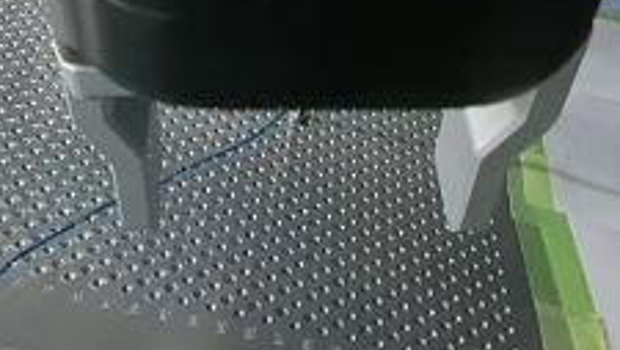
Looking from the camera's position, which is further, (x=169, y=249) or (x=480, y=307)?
(x=480, y=307)

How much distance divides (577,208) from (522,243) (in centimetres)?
9.2

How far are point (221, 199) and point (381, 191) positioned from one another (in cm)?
14.3

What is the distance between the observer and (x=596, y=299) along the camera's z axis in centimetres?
68.5

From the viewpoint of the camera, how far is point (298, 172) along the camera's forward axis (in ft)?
2.330

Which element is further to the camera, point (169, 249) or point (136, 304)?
point (169, 249)

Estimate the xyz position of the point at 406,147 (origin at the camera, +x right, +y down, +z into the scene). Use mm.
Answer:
(88, -25, 776)

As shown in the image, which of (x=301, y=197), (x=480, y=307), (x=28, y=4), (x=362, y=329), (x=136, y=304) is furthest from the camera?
(x=28, y=4)

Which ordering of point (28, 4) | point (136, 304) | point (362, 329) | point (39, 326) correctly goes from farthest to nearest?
1. point (28, 4)
2. point (362, 329)
3. point (136, 304)
4. point (39, 326)

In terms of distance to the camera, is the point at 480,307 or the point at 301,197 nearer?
the point at 480,307

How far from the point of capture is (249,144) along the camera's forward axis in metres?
0.722

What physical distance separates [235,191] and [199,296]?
0.118 m

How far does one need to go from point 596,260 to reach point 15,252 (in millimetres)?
469

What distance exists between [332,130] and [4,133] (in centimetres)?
28.8

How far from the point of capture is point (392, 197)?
0.716 meters

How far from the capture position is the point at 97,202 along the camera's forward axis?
0.620m

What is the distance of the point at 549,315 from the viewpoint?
0.655m

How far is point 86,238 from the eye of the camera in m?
0.590

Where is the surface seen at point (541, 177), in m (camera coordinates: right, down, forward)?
(0.212, 0.003, 0.795)

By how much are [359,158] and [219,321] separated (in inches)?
9.39

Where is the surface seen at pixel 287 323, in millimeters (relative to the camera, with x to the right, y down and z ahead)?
(-15, 103, 579)

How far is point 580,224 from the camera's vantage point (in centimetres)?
75.7

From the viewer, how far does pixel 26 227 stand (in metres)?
0.585
